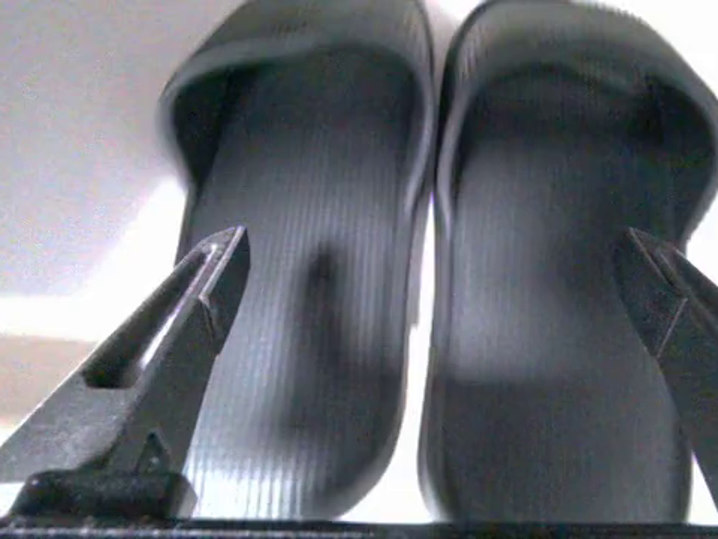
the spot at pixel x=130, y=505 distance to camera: 2.5 inches
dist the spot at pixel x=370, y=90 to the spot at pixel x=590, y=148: 3.5 inches
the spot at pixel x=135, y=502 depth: 2.5 inches
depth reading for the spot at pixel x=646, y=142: 7.2 inches
